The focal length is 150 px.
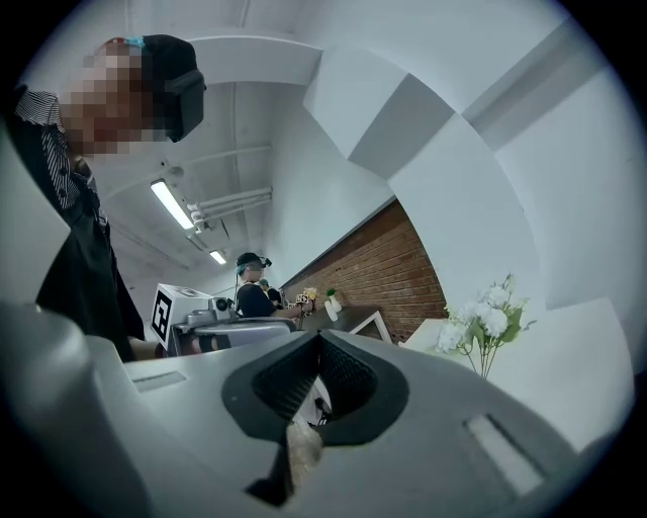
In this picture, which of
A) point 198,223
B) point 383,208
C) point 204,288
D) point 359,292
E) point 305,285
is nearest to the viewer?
point 383,208

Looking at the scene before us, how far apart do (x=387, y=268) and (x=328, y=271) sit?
82.6 cm

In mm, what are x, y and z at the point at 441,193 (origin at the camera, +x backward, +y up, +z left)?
(-428, 218, -408)

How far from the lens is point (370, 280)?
1.18 meters

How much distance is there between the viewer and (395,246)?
87.5 cm

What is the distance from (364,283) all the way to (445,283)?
2.497 ft

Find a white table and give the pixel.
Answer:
(577, 364)

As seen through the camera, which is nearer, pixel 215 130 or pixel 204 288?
pixel 215 130

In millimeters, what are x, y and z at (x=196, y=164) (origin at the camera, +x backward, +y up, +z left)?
(-1384, 1131, 1539)

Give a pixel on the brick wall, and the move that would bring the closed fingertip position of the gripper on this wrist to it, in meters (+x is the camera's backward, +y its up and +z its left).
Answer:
(375, 264), offset (-0.970, -0.003, -0.391)

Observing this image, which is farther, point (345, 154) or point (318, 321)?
point (318, 321)

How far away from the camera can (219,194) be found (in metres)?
2.05

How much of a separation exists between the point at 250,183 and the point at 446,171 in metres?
2.30

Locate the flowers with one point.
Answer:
(483, 323)

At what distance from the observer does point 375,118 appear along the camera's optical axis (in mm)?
380

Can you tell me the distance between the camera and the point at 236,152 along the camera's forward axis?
54.75 inches

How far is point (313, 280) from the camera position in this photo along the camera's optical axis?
218.3 cm

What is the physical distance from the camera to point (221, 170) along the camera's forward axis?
169.0 cm

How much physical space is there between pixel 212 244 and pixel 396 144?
10.683 feet

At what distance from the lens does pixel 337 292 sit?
5.656ft
